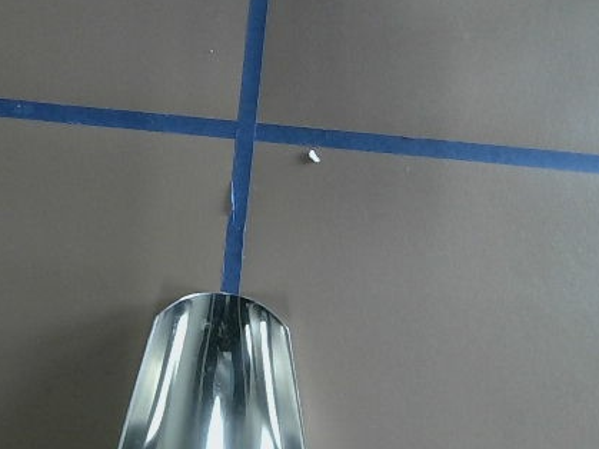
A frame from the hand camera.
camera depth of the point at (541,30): 37.7 centimetres
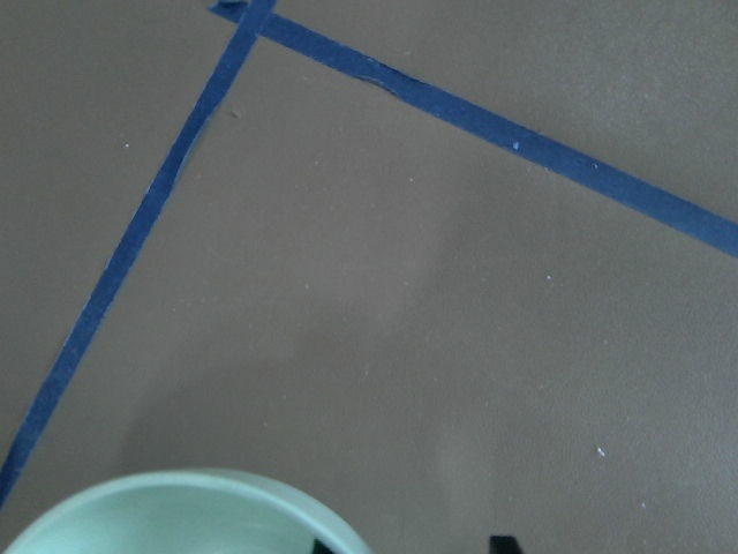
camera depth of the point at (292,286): 19.6 centimetres
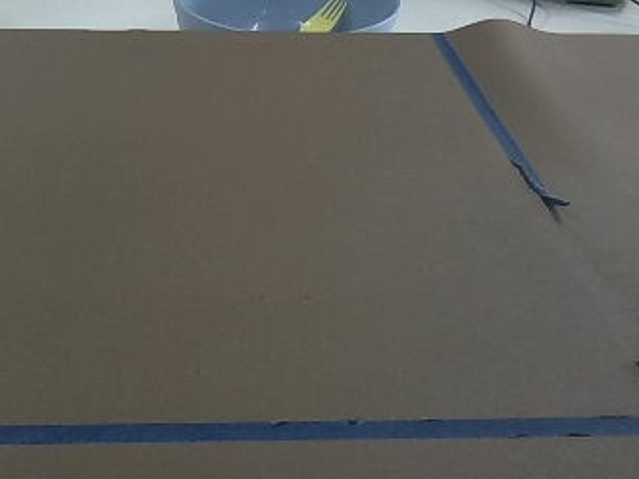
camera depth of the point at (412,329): 41.3 centimetres
